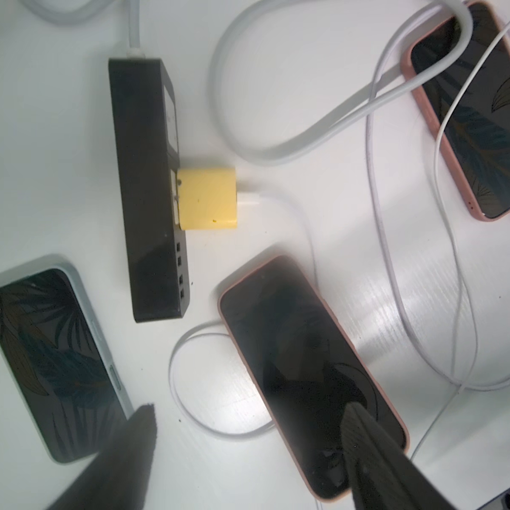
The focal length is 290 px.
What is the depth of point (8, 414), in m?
0.238
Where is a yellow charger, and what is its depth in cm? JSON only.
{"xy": [207, 198], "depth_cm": 20.1}
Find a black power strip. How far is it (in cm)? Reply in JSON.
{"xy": [145, 190], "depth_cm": 17.7}
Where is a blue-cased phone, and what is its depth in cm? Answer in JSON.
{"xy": [52, 362], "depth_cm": 22.5}
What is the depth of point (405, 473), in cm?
6.5
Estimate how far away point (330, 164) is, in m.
0.231
